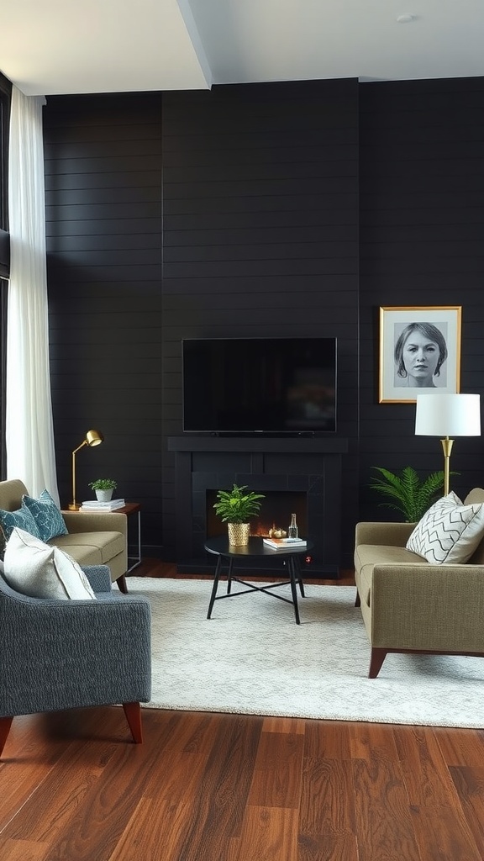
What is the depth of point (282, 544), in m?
4.38
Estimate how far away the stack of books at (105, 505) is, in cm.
548.0
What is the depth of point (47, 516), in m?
4.59
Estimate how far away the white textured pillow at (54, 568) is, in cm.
280.9
